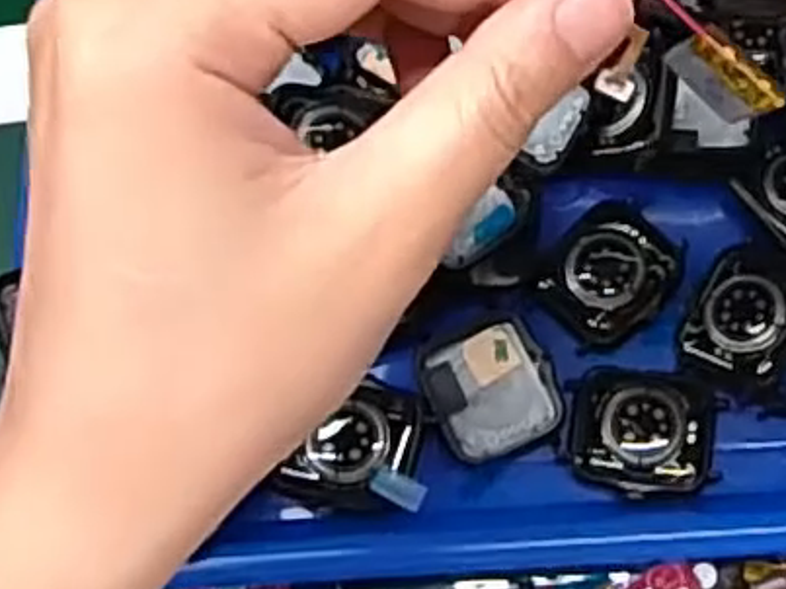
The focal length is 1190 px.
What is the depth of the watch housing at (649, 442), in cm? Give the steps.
Edge pixels: (563, 435), (715, 435)
Actual span ≈ 4.5 cm
Span in the image = 715 − 563 = 152 px
Distance from the camera = focal length × actual span / span in the image = 1190 × 4.5 / 152 = 35.2 cm
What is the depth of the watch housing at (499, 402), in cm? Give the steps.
Edge pixels: (433, 422), (551, 367)
Actual span ≈ 4.0 cm
Span in the image = √((551 − 433)² + (422 − 367)²) = 130 px
Distance from the camera = focal length × actual span / span in the image = 1190 × 4.0 / 130 = 36.6 cm
